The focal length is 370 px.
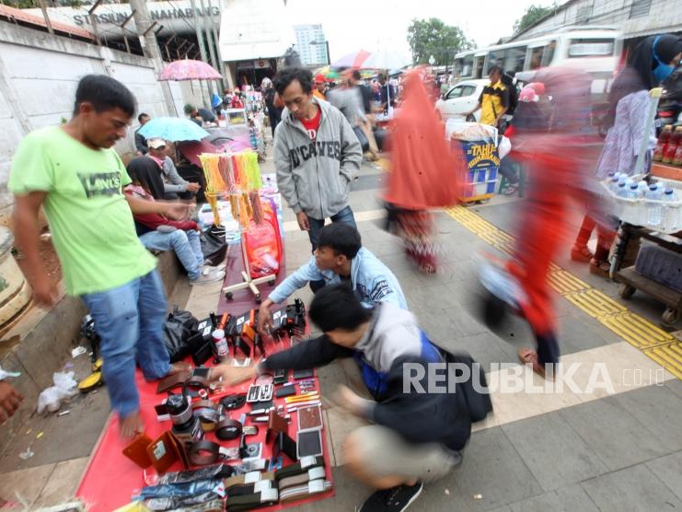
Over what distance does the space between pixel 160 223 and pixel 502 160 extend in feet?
17.1

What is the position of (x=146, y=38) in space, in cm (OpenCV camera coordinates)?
(-597, -670, 1142)

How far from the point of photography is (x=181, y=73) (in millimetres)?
9160

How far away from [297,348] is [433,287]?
208 cm

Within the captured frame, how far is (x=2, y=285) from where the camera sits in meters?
2.88

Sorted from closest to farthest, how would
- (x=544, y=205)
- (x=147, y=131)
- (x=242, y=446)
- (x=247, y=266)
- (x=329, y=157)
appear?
(x=544, y=205)
(x=242, y=446)
(x=329, y=157)
(x=247, y=266)
(x=147, y=131)

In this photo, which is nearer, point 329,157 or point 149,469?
point 149,469

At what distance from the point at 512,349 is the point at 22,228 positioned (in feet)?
10.0

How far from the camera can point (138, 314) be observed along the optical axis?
2.30 m

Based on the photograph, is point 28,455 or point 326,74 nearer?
point 28,455

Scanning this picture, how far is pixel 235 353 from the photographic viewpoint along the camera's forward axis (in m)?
3.09

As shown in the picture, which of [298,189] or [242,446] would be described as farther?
[298,189]

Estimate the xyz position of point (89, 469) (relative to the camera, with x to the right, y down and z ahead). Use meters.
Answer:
(-1.48, 1.26, 2.20)

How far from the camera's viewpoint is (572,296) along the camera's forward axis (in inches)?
132

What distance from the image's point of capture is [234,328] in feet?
10.4

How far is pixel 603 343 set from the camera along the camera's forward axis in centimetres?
276

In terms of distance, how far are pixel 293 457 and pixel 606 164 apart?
4142mm

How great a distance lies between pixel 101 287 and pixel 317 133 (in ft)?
6.09

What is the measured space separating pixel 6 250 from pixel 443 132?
3.59 metres

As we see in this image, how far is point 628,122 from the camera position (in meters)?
3.50

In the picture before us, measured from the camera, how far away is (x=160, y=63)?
1235 centimetres

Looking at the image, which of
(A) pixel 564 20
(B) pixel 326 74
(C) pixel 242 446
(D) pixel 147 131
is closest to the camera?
(C) pixel 242 446

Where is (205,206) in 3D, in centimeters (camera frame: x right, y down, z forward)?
(-202, -74, 554)
